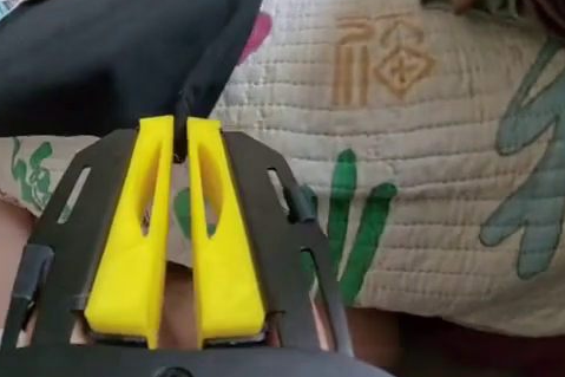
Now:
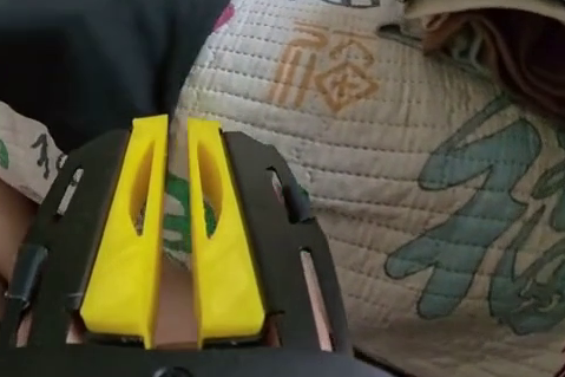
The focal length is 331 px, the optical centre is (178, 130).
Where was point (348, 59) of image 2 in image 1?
[399, 42]
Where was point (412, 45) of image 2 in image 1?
[453, 11]
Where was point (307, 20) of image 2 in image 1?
[346, 13]
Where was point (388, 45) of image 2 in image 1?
[432, 16]
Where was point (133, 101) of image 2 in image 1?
hidden
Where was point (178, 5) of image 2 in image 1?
[208, 23]
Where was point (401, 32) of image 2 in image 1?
out of view
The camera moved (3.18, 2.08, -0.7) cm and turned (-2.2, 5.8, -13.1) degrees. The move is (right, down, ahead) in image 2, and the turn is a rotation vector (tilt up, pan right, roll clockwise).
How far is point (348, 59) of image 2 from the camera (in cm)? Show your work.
Match in image 1: (399, 42)
Lens distortion: too large to triangulate
Depth by eye: about 29.7 cm
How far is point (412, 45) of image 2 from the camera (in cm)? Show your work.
Match in image 1: (453, 11)
Lens distortion: too large to triangulate
Depth by eye: about 27.6 cm
